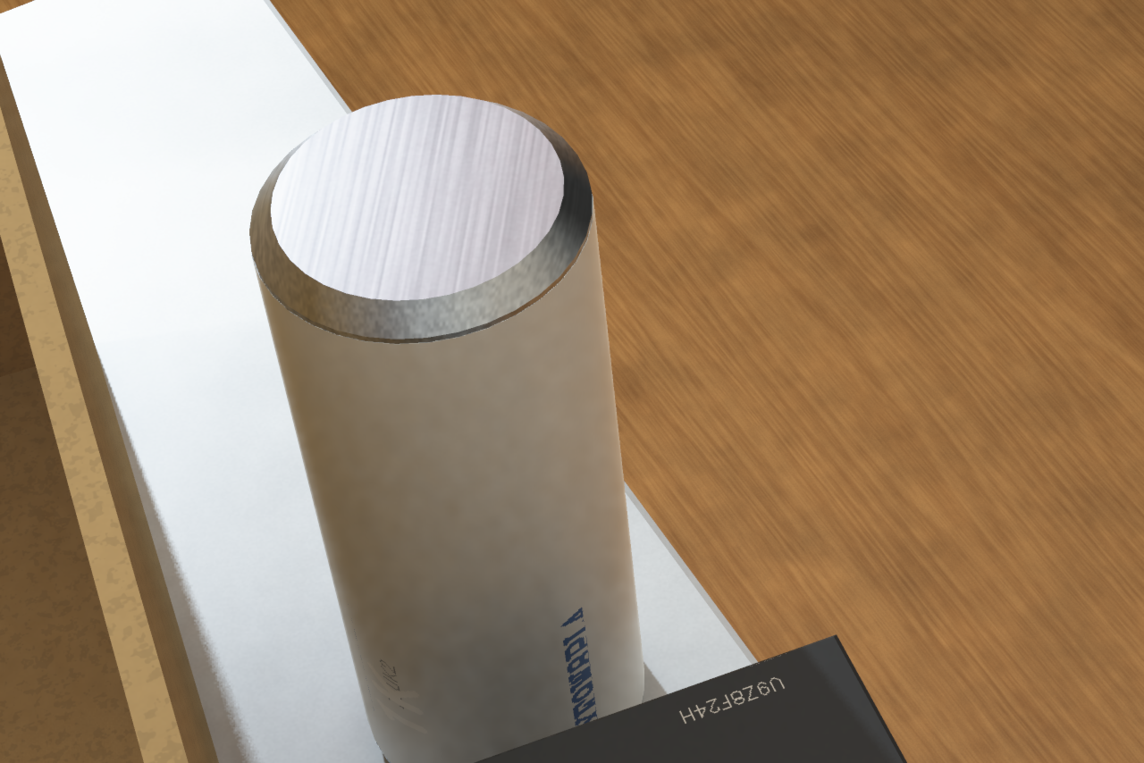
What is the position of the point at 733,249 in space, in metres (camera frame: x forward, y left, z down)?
(1.727, -0.108, -0.088)

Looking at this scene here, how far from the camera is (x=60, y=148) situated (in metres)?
0.609

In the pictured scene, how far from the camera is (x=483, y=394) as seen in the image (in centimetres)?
39.0

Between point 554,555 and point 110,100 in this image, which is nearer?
point 554,555

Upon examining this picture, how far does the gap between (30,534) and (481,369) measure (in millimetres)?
174

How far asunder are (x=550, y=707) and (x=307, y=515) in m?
0.095

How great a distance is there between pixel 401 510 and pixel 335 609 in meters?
0.106

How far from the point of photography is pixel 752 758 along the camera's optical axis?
392mm

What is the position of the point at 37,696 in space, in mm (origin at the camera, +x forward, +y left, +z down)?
(499, 103, 61)

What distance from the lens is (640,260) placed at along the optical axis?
1727mm

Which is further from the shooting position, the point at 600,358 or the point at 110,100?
the point at 110,100

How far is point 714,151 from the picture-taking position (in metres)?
1.792

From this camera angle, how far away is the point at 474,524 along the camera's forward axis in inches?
16.18

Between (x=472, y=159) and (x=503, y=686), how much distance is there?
0.099 meters

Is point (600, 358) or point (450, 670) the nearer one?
point (600, 358)

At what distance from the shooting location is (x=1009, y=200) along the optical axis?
1736 mm

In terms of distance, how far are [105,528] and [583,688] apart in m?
0.163

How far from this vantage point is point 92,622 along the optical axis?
510mm

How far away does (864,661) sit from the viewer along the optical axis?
1494 mm

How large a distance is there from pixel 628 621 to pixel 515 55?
144.5 centimetres

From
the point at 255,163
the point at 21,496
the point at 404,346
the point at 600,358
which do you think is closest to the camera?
the point at 404,346

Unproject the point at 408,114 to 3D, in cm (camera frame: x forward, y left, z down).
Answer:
(40.5, 2.6, -4.2)

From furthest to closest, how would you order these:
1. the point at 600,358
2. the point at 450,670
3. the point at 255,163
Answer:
the point at 255,163, the point at 450,670, the point at 600,358
